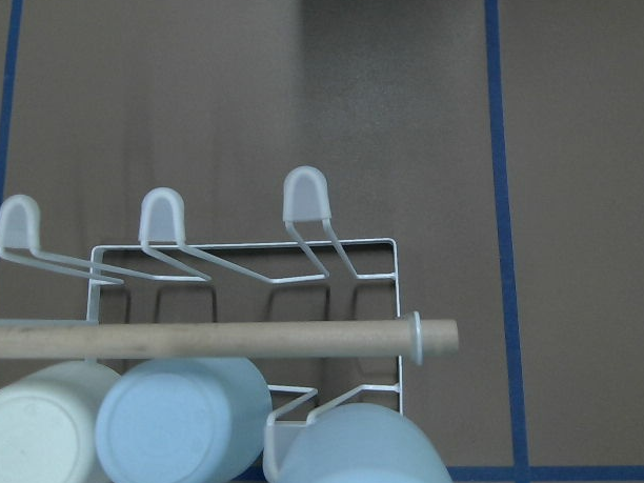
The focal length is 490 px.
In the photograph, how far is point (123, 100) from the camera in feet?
1.306

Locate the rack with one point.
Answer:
(304, 195)

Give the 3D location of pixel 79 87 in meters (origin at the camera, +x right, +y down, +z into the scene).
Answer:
(-0.201, -0.127, 0.404)

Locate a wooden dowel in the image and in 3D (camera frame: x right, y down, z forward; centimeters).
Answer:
[218, 338], at (-3.9, 3.7, 18.5)

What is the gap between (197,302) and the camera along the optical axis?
0.364 meters

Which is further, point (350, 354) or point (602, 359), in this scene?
point (602, 359)

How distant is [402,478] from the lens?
0.131 metres

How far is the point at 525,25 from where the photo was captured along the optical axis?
375 mm

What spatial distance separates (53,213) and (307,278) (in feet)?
0.696

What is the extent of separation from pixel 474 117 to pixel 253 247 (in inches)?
7.63

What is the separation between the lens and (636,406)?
326mm

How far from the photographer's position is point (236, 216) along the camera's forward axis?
37.3 cm

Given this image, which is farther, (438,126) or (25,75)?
(25,75)

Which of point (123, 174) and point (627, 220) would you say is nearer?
point (627, 220)

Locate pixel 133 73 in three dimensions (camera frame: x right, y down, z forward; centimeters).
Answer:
(-15.5, -13.9, 40.1)

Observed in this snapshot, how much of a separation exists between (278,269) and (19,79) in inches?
10.91

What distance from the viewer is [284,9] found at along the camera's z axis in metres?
0.397

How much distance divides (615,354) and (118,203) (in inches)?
15.01

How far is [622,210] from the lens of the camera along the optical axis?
1.138 feet
